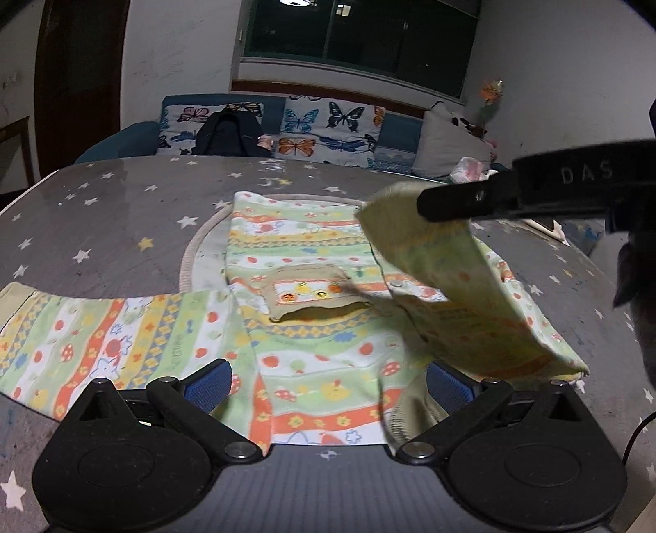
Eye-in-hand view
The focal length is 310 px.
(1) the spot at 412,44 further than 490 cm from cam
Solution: no
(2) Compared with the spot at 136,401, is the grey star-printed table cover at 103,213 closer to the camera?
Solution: no
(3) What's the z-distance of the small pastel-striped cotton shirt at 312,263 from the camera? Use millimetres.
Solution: about 294 mm
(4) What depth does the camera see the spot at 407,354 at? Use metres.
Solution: about 0.207 m
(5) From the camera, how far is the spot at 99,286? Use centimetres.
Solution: about 21.6 cm
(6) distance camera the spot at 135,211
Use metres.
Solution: about 0.325 m
